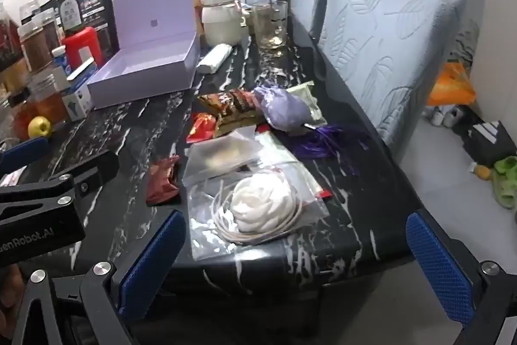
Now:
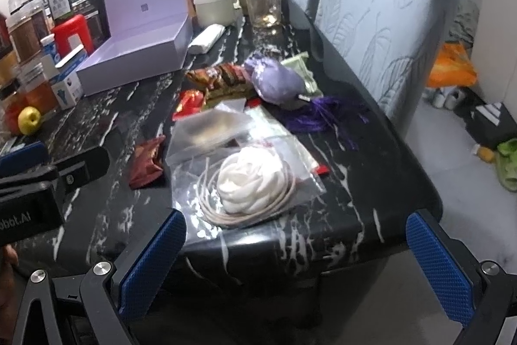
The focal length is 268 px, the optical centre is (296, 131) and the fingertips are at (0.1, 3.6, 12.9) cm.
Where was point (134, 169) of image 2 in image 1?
[151, 186]
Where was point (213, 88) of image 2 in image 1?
[226, 114]
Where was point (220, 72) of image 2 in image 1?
[231, 99]
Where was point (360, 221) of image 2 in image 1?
[358, 240]
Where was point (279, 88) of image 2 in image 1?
[287, 117]
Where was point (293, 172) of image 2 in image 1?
[300, 196]
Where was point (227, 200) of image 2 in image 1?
[241, 220]
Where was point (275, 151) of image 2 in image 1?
[284, 177]
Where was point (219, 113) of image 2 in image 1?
[233, 140]
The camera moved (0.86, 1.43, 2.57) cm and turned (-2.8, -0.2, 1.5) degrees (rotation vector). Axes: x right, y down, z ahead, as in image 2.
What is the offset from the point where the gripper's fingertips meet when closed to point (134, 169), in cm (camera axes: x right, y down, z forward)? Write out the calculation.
In image 1: (151, 186)
Lens distortion: too large to triangulate
Depth ≈ 24.0 cm
Right of the camera ≈ -16.7 cm
Down from the camera ≈ 3.9 cm
From the fingertips = (right, down, depth) − fingertips = (-16.7, 3.9, 24.0) − (0.1, 3.6, 12.9) = (-16.8, 0.3, 11.1) cm
If I closed now, would that point be between the fingertips? no
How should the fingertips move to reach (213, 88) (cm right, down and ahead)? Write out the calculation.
In image 1: (226, 114)
Lens distortion: too large to triangulate
Depth ≈ 27.8 cm
Right of the camera ≈ -8.9 cm
Down from the camera ≈ -4.6 cm
From the fingertips = (right, down, depth) − fingertips = (-8.9, -4.6, 27.8) − (0.1, 3.6, 12.9) = (-9.0, -8.2, 14.9) cm
If I closed now, would that point be between the fingertips? no
